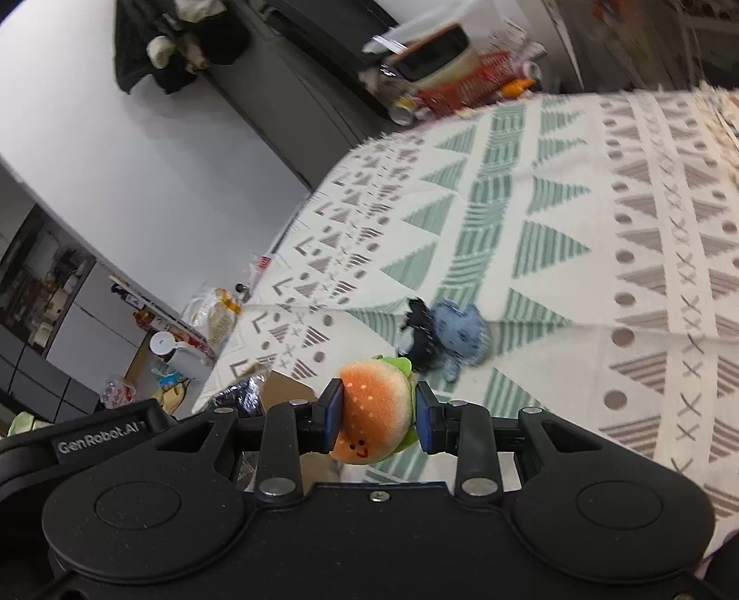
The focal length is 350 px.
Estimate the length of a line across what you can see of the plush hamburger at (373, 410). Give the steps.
Actual span ≈ 4.2 cm
Opposite edges: (373, 358), (373, 464)
Span in the image = 464 − 358 = 106 px
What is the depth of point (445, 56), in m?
0.479
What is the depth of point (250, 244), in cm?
151.8
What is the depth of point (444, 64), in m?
0.489
